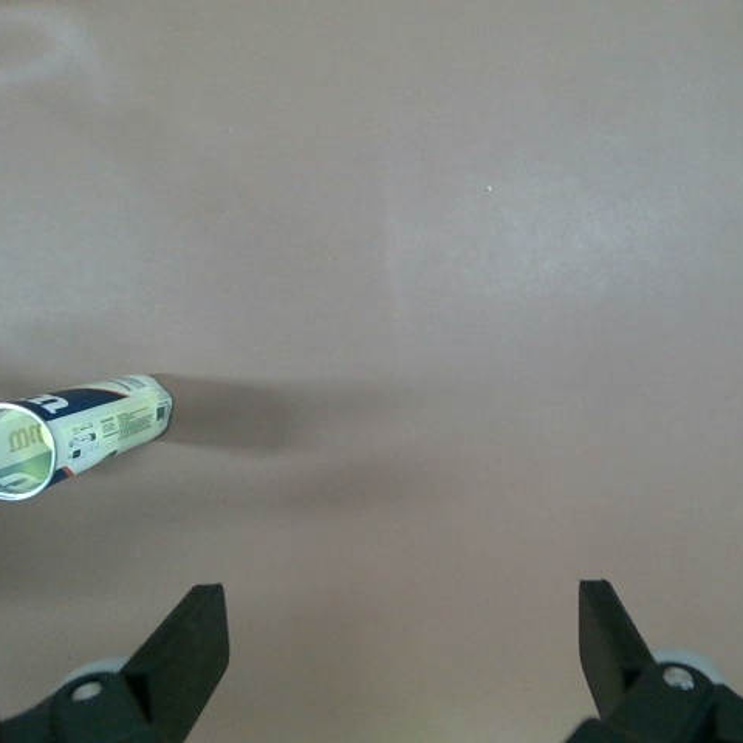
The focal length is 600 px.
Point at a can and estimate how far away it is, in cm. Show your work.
Position in the image: (61, 435)
Edges: (56, 392), (73, 474)
Size in pixels = √((73 - 56)² + (474 - 392)²) = 84 px
True size ≈ 7.0 cm
Depth = focal length · true size / size in pixels = 600 · 7.0 / 84 = 50.0 cm
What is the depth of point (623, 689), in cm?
11.4
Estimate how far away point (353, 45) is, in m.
0.598
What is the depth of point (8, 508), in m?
0.662
